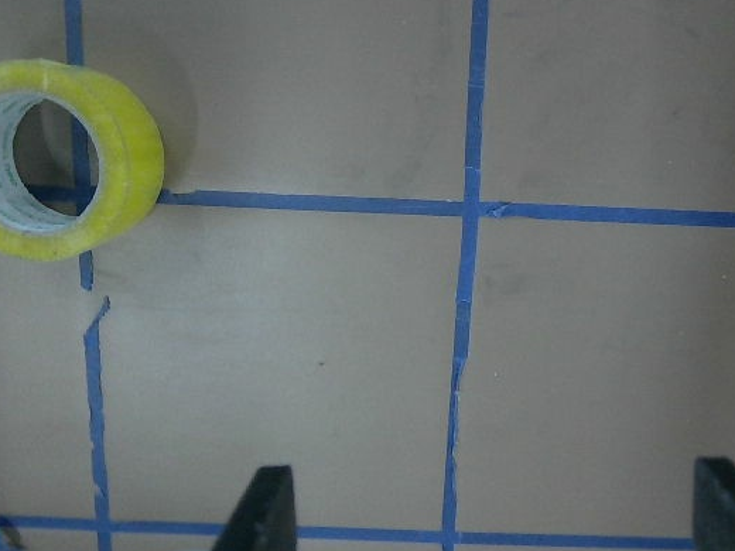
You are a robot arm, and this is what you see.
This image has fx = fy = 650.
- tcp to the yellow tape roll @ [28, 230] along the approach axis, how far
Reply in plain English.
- In the gripper's forward direction, the gap from the tips to the yellow tape roll @ [28, 230] measures 22.1cm.
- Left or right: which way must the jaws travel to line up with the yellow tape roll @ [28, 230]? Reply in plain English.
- To bring the tool in line with the yellow tape roll @ [28, 230], nudge it left.
